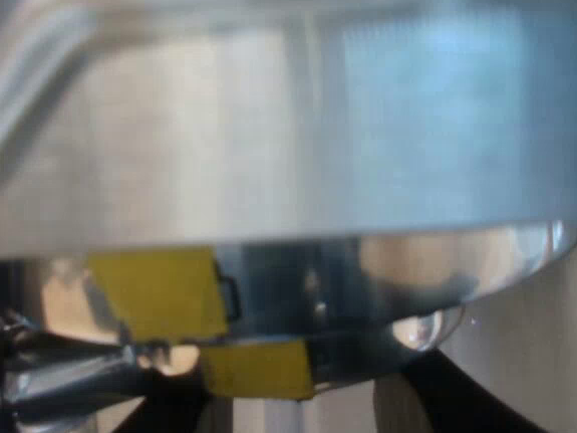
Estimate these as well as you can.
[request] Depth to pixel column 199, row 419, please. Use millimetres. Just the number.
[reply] 82
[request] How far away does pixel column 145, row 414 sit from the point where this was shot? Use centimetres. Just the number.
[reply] 8.1
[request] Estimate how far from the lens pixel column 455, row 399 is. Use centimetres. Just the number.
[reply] 7.9
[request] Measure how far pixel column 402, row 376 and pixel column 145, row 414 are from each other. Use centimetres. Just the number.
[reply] 3.6
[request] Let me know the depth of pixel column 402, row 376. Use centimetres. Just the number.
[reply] 8.7
